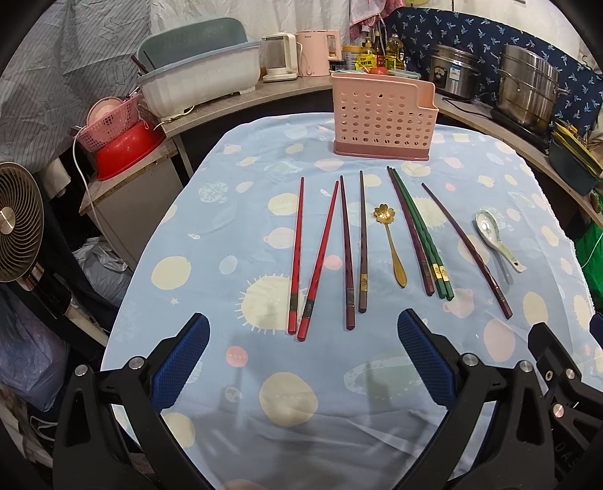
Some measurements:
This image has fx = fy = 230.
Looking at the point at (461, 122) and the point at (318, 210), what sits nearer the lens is the point at (318, 210).
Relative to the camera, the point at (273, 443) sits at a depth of 5.2 inches.
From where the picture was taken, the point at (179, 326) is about 8.1 inches away.
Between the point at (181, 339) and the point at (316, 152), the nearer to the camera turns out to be the point at (181, 339).
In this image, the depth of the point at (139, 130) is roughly 21.7 inches.
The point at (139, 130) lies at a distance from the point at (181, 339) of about 31.0 inches.
